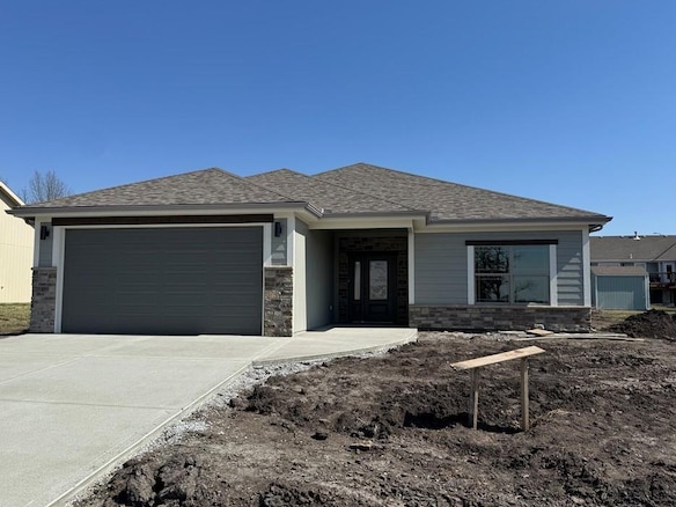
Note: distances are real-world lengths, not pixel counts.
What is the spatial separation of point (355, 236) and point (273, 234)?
14.5 ft

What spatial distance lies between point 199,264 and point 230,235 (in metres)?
0.95

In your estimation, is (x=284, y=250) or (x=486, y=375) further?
(x=284, y=250)

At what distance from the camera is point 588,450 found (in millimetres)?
3634

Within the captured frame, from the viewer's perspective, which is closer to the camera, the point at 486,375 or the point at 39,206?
the point at 486,375

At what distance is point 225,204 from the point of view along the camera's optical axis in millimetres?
9244

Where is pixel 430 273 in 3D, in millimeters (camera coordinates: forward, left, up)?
(11968, -2498, -553)

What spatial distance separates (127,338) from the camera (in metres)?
9.00

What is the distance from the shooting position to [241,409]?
191 inches

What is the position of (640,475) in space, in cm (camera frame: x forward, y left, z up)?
(318, -219, -161)

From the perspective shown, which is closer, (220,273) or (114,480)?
(114,480)

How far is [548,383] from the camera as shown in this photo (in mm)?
5766

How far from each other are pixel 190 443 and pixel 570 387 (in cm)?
471

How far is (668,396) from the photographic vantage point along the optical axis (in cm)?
545

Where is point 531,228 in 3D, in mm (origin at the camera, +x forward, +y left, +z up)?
(11615, -5096, 652)

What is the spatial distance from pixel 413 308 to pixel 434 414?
737cm

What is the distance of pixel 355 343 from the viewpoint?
336 inches

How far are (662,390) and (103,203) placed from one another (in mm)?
10755

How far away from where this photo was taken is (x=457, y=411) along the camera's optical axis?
186 inches

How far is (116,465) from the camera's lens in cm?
333

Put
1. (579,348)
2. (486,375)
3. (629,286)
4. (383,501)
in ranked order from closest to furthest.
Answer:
(383,501) → (486,375) → (579,348) → (629,286)

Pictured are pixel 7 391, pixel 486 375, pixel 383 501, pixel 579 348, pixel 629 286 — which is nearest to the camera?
pixel 383 501

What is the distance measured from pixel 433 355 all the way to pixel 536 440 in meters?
3.98
